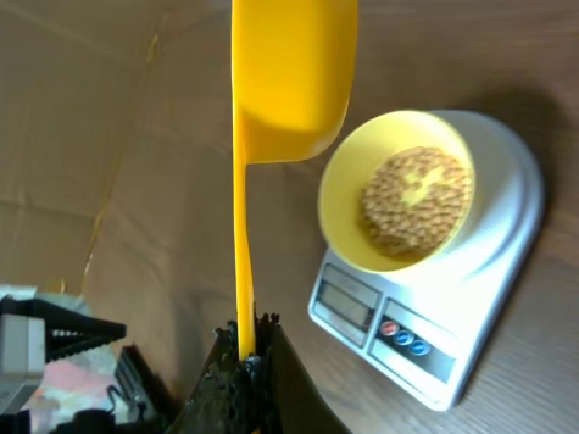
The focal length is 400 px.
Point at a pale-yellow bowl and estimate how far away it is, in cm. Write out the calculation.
Location: (402, 129)
Edge pixels: (396, 111), (396, 271)
Apparent size = 271 - 111 = 160 px
Real size ~ 11.6 cm
Distance from the camera = focal length * real size / apparent size = 400 * 11.6 / 160 = 29.0 cm
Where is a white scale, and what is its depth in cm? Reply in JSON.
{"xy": [412, 323], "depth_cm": 31.3}
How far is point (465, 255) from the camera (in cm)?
27.7
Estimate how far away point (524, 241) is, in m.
0.266
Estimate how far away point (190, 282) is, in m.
0.613
